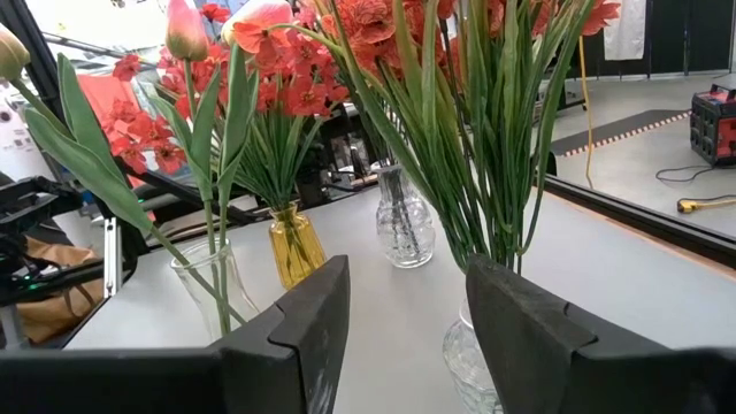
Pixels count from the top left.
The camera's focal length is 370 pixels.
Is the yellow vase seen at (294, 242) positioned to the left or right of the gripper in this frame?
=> I'm going with left.
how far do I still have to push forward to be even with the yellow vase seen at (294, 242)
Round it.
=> 33 centimetres forward.
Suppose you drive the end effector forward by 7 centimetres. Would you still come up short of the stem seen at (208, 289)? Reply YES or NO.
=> YES
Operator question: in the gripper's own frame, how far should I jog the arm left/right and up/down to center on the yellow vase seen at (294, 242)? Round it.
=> It's 11 centimetres to the left and 15 centimetres down in the gripper's frame.
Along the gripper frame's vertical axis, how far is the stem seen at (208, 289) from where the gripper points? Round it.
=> The gripper's vertical error to the stem seen at (208, 289), expressed in its own frame, is 10 centimetres down.
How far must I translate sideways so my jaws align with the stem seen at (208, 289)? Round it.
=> My estimate is 13 centimetres to the left.
